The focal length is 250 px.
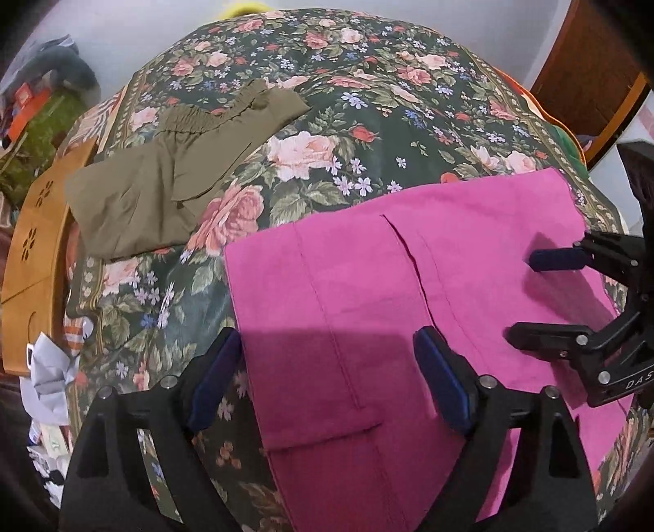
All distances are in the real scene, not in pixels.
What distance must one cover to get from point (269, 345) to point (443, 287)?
9.5cm

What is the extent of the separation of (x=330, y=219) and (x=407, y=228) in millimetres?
46

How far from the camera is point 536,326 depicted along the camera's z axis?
3.95 inches

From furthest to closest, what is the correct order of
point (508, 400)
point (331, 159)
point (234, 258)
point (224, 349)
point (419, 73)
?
point (419, 73)
point (331, 159)
point (234, 258)
point (224, 349)
point (508, 400)

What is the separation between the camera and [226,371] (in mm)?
89

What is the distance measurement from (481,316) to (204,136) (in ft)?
1.131

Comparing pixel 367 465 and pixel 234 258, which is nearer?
pixel 367 465

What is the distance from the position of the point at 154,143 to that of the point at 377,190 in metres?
0.297

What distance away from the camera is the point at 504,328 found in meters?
0.118

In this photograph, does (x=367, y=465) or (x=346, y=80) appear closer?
(x=367, y=465)

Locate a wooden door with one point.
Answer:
[584,74]

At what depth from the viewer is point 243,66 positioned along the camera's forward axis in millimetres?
331

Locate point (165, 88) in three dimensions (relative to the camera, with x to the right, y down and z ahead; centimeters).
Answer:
(-28.7, -31.0, 29.0)

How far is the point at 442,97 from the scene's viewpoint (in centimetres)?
29.1

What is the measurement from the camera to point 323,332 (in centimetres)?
10.7

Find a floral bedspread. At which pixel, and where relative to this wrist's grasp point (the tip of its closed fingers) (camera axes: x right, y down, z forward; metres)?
[327,102], offset (0.000, -0.186, 0.070)

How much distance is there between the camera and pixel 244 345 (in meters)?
0.106

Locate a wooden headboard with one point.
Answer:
(36, 254)

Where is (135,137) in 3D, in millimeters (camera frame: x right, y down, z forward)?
(-288, -189, 256)

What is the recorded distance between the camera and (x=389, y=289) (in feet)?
0.399
